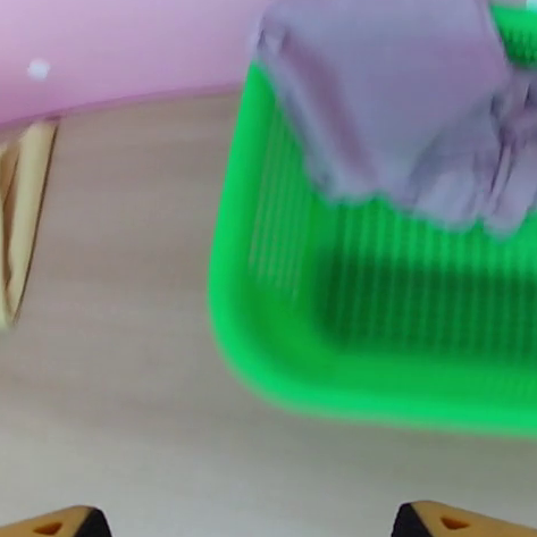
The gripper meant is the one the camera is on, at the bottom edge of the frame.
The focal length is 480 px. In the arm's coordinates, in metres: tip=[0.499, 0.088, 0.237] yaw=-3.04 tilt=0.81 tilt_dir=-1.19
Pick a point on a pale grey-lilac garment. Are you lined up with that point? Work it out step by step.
Pale grey-lilac garment: pixel (424, 131)
Where the gripper would land if it went straight down: (351, 464)
Error right in the image ≈ 0.067 m
Error up in the image ≈ 0.196 m
Image right, in the arm's axes = (cos(yaw), sin(yaw)) = (cos(-3.04), sin(-3.04)) = (-0.995, -0.101)
Image up, in the arm's axes = (-sin(yaw), cos(yaw)) = (0.101, -0.995)
Move = error right × image right + error up × image up = 0.067 × (-0.995, -0.101) + 0.196 × (0.101, -0.995) = (-0.047, -0.202) m
New position = tip + move = (0.499, 0.088) + (-0.047, -0.202) = (0.452, -0.114) m
Distance to move = √((-0.047)² + (-0.202)²) = 0.207 m
Lined up (within 0.02 m)? 0.207 ≥ 0.02, so no
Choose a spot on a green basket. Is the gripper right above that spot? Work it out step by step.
Green basket: pixel (252, 358)
Where the gripper would land if it went straight down: (351, 464)
Error right in the image ≈ -0.038 m
Error up in the image ≈ 0.060 m
Image right, in the arm's axes = (cos(yaw), sin(yaw)) = (cos(-3.04), sin(-3.04)) = (-0.995, -0.101)
Image up, in the arm's axes = (-sin(yaw), cos(yaw)) = (0.101, -0.995)
Move = error right × image right + error up × image up = -0.038 × (-0.995, -0.101) + 0.060 × (0.101, -0.995) = (0.044, -0.056) m
New position = tip + move = (0.499, 0.088) + (0.044, -0.056) = (0.543, 0.032) m
Distance to move = √(0.044² + (-0.056)²) = 0.071 m
Lined up (within 0.02 m)? 0.071 ≥ 0.02, so no
